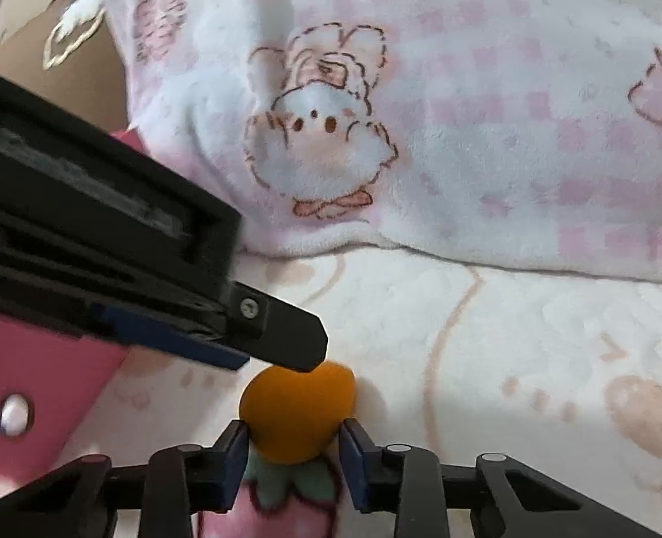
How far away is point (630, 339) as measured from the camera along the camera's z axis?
16.7 centimetres

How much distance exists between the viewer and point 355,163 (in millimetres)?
240

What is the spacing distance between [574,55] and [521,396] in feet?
0.563

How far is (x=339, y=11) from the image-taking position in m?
0.244

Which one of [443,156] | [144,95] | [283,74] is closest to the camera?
[443,156]

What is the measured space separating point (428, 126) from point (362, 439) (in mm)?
170

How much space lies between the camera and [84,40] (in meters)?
0.395

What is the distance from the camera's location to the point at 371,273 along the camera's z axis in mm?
244

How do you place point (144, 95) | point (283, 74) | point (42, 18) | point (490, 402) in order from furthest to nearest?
point (42, 18) → point (144, 95) → point (283, 74) → point (490, 402)

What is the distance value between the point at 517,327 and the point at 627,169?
0.331 feet

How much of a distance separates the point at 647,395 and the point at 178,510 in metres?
0.182

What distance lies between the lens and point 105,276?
0.063 metres

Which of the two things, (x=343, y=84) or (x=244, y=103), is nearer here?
(x=343, y=84)

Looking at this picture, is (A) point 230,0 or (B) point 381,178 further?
(A) point 230,0

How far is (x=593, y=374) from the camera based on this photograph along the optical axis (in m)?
0.160

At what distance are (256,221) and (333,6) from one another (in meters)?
0.153

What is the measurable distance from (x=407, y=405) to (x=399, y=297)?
6.6 cm

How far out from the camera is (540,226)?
208 millimetres

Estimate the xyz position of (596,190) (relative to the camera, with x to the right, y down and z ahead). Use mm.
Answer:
(134, -44, 189)

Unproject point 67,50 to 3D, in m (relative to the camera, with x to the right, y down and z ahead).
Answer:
(-0.306, -0.281, 0.410)

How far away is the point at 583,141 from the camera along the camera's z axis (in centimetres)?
18.5

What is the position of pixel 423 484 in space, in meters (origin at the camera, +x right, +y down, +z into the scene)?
(0.019, 0.042, 0.078)

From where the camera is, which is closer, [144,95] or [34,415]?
[34,415]
